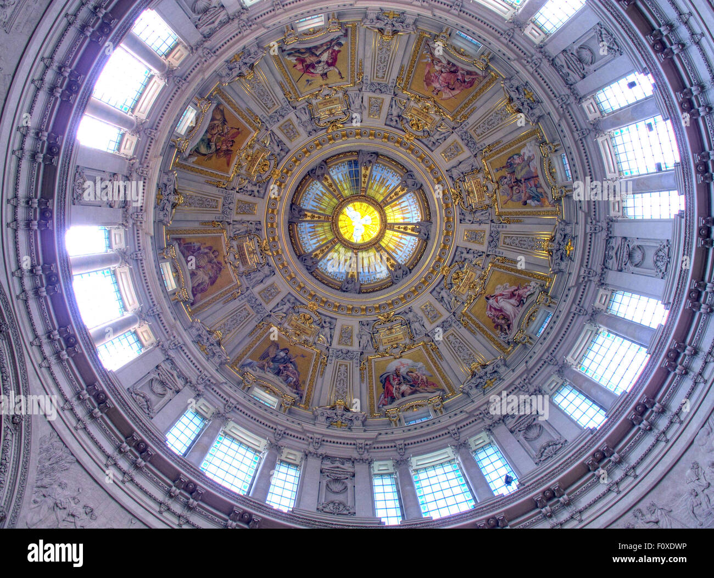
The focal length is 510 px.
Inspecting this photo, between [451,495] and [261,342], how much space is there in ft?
51.0

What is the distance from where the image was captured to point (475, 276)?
35.4m

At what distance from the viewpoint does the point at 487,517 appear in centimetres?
2402

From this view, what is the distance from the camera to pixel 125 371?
24812 mm

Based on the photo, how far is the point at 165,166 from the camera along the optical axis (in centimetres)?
2814

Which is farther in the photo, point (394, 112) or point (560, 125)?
point (394, 112)

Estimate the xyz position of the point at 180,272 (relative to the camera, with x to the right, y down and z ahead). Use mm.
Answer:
(-10551, -985, 30500)

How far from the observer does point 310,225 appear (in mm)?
37594

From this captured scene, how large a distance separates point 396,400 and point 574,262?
1410 centimetres

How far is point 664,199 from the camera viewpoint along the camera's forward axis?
80.6 ft

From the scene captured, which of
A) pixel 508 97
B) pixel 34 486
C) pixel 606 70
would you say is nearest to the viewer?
pixel 34 486

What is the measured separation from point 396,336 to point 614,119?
18872mm

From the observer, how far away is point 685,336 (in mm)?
22438

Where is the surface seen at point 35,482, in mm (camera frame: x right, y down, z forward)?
(-11969, 7208, 19031)

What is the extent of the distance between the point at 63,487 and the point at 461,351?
78.4 ft

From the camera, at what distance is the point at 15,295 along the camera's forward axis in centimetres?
1916

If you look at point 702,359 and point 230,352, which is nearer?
point 702,359

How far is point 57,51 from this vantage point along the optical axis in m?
18.7

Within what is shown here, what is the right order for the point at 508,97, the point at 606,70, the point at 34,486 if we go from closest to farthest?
1. the point at 34,486
2. the point at 606,70
3. the point at 508,97

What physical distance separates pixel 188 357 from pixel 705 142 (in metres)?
27.3

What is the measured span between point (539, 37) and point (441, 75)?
21.9 ft

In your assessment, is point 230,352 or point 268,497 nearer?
point 268,497

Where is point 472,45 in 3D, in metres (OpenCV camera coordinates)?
(6.31, -13.32, 27.88)
